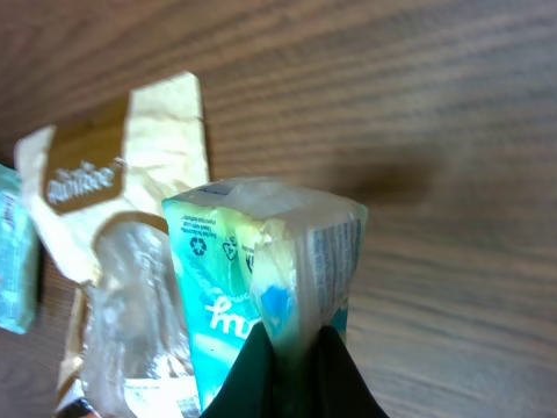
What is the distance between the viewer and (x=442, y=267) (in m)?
0.16

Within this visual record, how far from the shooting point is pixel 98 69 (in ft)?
0.81

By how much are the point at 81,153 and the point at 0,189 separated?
0.11 metres

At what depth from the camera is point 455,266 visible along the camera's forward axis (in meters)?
0.16

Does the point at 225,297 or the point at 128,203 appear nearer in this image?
the point at 225,297

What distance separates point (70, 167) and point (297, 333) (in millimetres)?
200

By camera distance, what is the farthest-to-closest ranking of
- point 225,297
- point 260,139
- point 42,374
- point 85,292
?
point 42,374
point 85,292
point 260,139
point 225,297

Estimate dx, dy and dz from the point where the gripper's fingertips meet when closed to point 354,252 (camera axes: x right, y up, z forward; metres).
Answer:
(0.014, 0.022, 0.008)

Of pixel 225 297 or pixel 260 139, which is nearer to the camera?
pixel 225 297

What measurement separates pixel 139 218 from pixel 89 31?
0.13 m

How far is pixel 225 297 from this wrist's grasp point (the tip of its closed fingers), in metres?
0.02

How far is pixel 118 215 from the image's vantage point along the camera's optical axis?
0.21 metres

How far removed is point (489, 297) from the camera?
0.508ft

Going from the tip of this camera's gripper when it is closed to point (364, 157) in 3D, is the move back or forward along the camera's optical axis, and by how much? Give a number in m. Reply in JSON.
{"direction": "forward", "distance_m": 0.076}

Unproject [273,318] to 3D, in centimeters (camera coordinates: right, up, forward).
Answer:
(-0.1, -2.4, 8.2)

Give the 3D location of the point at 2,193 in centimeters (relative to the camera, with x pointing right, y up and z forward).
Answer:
(-19.9, 1.1, 28.6)

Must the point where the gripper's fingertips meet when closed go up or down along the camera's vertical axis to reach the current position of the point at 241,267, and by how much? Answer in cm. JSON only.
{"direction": "up", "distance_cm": 2.1}

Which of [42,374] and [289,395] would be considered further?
[42,374]

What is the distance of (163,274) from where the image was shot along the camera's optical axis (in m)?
0.21

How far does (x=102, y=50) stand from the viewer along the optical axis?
241mm

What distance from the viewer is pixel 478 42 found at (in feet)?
0.46

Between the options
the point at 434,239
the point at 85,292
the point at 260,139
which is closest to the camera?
the point at 434,239

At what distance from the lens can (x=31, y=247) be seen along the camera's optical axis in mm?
294

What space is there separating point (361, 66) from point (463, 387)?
15.3 centimetres

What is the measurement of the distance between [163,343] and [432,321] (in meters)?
0.14

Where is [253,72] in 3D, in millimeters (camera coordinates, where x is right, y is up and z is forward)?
(-12, 69, 192)

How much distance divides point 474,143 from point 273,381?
124mm
